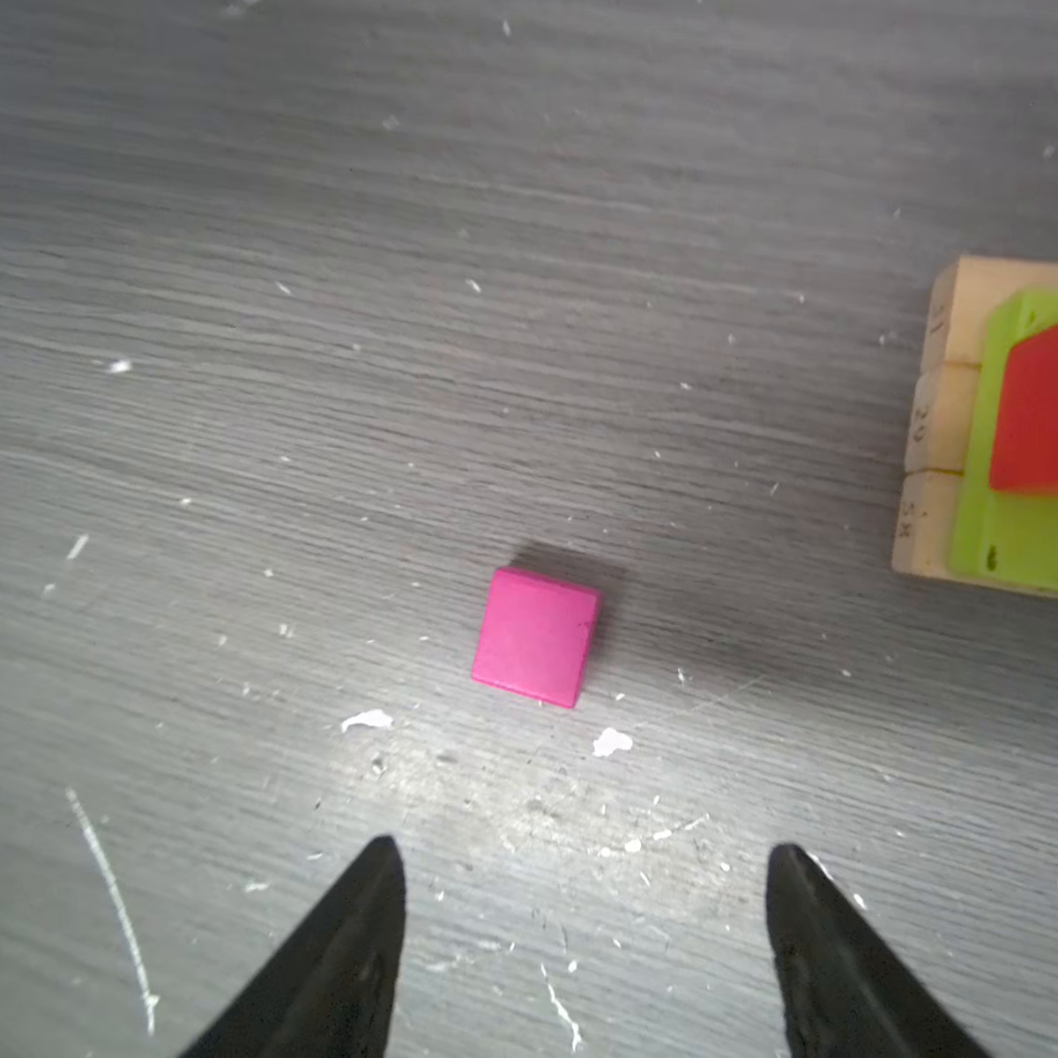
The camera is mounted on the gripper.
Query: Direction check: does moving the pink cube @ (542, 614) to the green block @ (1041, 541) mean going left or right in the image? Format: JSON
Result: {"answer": "right"}
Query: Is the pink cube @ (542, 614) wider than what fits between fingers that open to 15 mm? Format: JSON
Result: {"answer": true}
